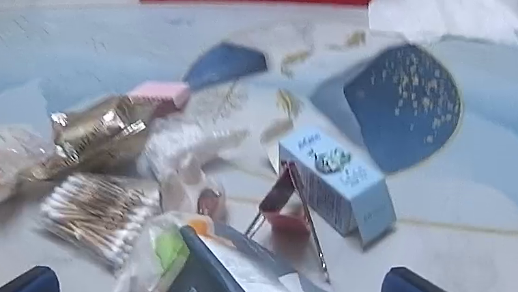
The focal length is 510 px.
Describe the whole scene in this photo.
A jumble of small items lies on a surface decorated with blue shapes and gold details. Among them are a carton, a bundle of cotton swabs, a shiny crinkled wrapper and some clear plastic, with a dark container at the front. Two dark tips, probably the gripper's, show at the bottom corners.
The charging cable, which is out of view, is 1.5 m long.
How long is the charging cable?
The charging cable is 1.5 m long.
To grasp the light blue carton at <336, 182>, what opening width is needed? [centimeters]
4.7 centimeters.
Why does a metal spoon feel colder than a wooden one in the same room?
Metal conducts heat away from your hand faster than wood does.
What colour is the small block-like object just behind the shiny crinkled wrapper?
Pink
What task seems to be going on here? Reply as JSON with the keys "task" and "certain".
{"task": "picking up or sorting small items on a cluttered surface", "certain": false}
